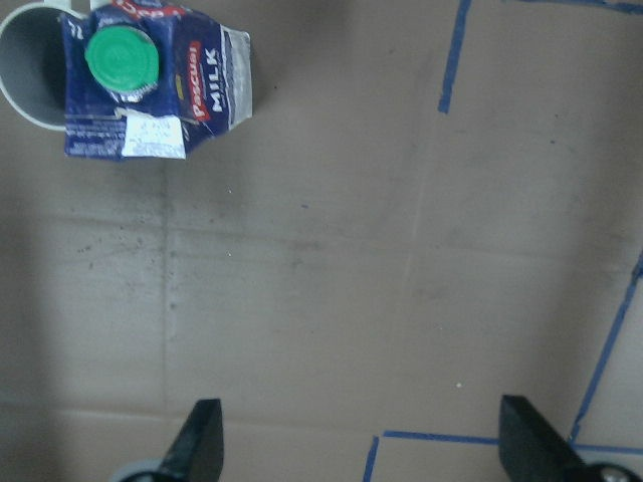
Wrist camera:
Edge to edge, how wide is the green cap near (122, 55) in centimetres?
3.4cm.
